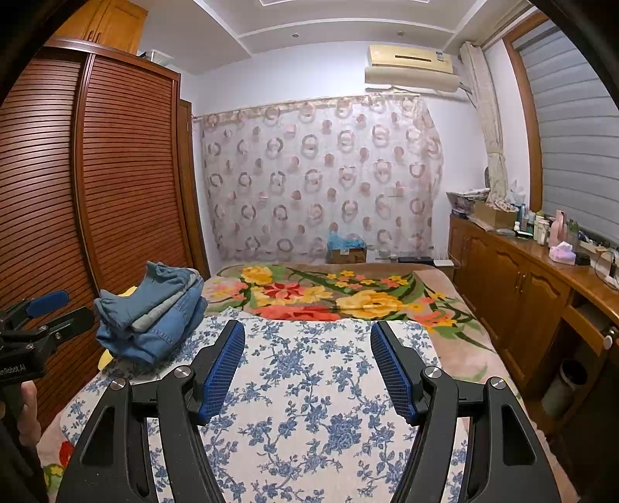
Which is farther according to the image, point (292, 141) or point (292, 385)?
point (292, 141)

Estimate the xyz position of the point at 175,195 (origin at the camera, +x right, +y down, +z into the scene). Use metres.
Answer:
(-0.721, -0.404, 1.189)

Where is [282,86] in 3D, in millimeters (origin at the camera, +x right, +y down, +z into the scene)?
(-197, -1638, 1747)

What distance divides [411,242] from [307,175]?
1.09 m

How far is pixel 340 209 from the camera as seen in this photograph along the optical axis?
206.1 cm

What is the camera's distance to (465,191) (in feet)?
5.89

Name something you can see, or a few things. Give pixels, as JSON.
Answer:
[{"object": "wooden cabinet", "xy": [522, 294]}]

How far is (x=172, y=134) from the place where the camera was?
1.07m

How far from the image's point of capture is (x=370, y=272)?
1.43 m

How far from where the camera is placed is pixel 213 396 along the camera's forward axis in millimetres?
79

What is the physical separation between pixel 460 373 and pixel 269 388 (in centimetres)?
59.9

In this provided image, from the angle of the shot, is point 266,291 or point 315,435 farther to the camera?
point 266,291

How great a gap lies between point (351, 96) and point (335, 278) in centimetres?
158.9

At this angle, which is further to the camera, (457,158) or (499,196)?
(457,158)

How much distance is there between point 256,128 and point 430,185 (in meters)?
1.62

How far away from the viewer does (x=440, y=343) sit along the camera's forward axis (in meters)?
0.74

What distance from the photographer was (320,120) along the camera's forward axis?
1.82 meters

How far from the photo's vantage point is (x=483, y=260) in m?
1.42
